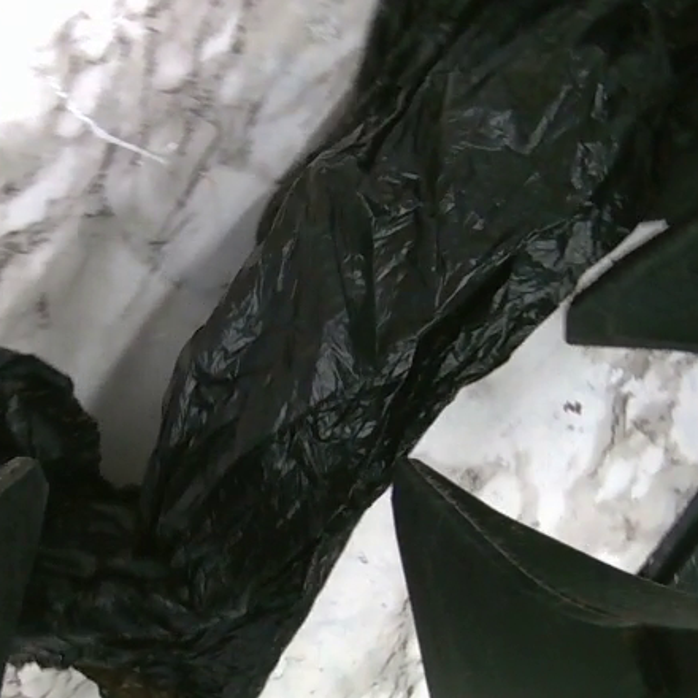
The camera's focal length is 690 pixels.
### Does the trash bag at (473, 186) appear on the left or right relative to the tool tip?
right

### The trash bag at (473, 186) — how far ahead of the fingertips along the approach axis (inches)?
3 in

